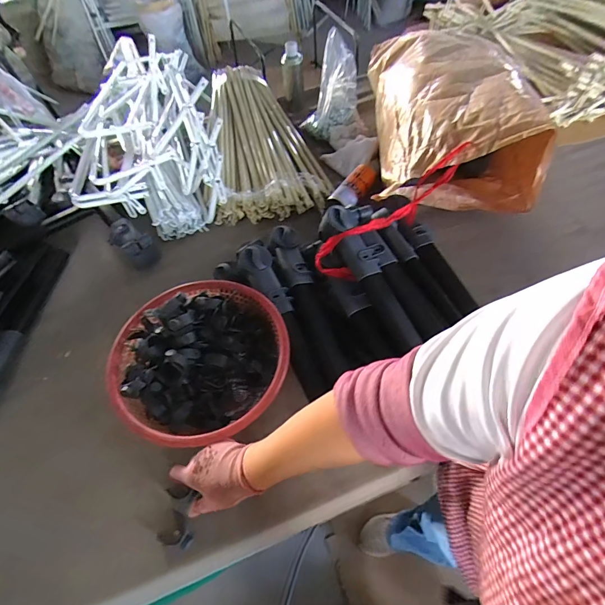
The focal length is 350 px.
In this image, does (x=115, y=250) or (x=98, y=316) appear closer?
(x=98, y=316)

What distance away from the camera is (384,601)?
101.6 cm

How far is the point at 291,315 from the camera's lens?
26.36 inches

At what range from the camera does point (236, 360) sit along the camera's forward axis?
0.64m

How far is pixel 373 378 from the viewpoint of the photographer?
343mm

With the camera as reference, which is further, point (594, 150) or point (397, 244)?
point (594, 150)

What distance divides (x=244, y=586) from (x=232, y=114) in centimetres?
146.4

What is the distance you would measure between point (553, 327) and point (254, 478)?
0.38 metres

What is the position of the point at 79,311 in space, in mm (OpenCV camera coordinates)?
(-490, 20, 763)

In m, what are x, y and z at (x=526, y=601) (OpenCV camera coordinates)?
(0.137, 0.183, 0.212)

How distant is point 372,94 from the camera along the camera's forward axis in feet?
3.91

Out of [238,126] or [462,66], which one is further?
[238,126]

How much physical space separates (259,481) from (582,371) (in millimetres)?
379

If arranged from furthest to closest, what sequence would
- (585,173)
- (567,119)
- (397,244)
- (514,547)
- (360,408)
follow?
(567,119), (585,173), (397,244), (360,408), (514,547)

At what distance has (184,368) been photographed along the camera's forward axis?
0.60 metres

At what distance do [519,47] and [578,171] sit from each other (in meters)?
0.63

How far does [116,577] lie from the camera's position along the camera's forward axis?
494mm

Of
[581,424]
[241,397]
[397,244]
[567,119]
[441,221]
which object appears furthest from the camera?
[567,119]

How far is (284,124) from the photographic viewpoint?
107.6 cm

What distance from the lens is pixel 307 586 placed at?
3.383 feet

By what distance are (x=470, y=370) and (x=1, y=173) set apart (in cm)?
105.7

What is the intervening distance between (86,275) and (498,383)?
872mm

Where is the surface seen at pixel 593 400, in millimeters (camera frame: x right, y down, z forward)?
(136, 46, 163)
